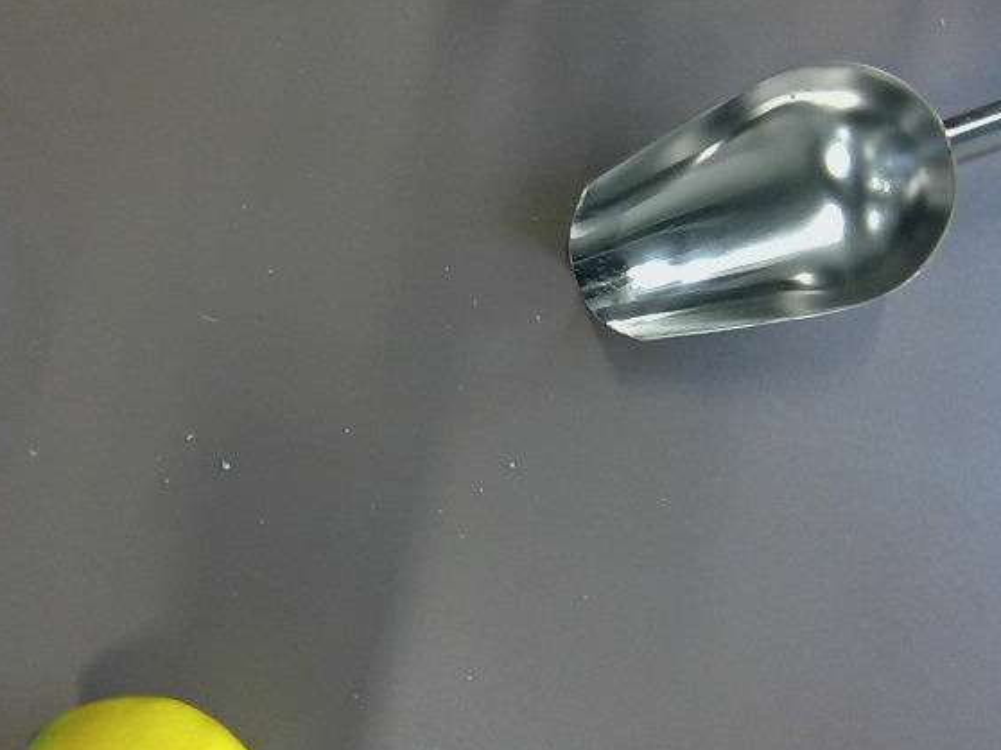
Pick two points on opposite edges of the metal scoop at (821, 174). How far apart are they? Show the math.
Actual size ≈ 9.5 cm
Edges: (804, 69), (843, 310)
Apparent size = sqrt((843 - 804)^2 + (310 - 69)^2) = 244 px
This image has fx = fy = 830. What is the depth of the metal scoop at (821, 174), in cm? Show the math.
Depth = focal length * actual size / apparent size = 830 * 9.5 / 244 = 32.3 cm
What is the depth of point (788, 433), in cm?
34.6
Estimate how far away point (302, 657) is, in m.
0.334
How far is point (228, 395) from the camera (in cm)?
34.3
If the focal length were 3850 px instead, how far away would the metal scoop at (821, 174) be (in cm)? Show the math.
Depth = focal length * actual size / apparent size = 3850 * 9.5 / 244 = 149.9 cm
